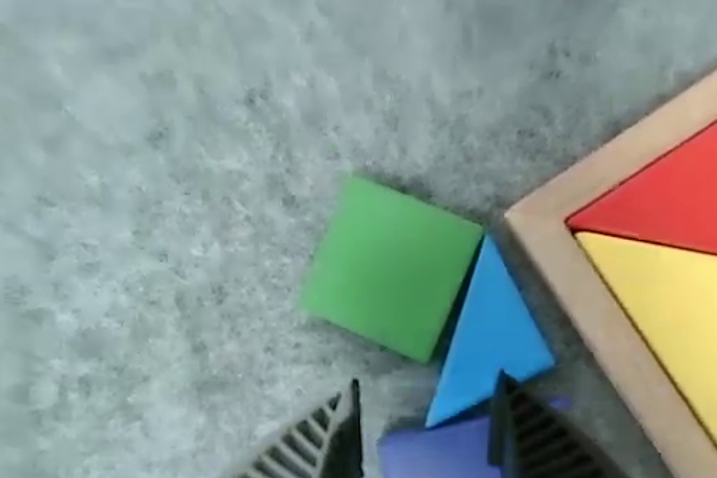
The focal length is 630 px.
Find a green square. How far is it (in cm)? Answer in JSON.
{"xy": [395, 254], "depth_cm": 15.2}
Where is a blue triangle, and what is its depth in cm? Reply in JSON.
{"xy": [497, 335], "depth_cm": 15.0}
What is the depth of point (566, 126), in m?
0.159
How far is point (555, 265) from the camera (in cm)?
14.9
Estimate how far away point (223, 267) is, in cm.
16.8
